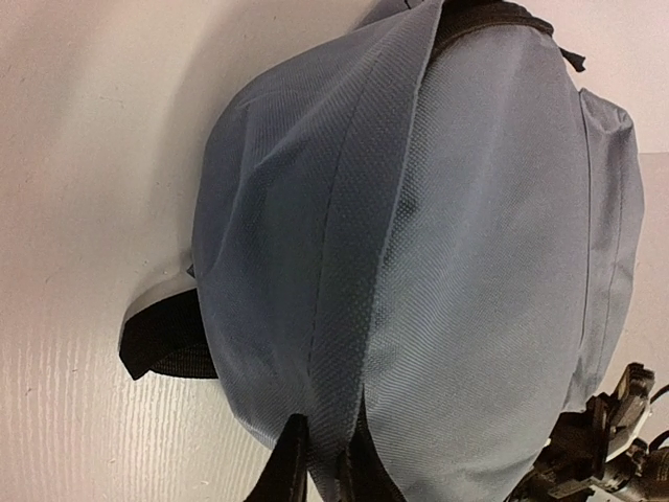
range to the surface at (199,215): 15 centimeters
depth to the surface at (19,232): 12 centimeters
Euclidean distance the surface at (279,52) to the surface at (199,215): 11 centimeters
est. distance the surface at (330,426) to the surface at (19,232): 15 centimeters
